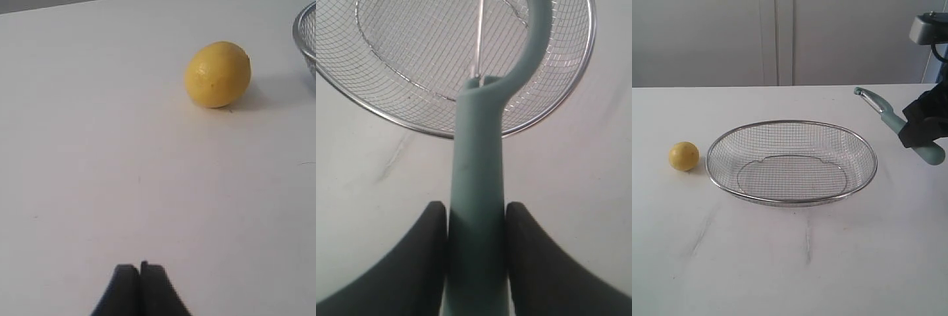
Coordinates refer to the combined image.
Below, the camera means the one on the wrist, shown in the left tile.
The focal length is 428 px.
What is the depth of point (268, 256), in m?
0.276
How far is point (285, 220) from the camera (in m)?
0.298
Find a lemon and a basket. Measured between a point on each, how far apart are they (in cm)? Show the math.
Lemon: at (217, 74), depth: about 37.3 cm
Basket: at (309, 52), depth: about 36.4 cm
Gap in the image plane: about 7.6 cm
Depth gap = 37.3 - 36.4 = 0.9 cm
Distance = sqrt(gap in the image plane^2 + depth gap^2) = sqrt(7.6^2 + 0.9^2) = 7.7 cm
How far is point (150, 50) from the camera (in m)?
0.519
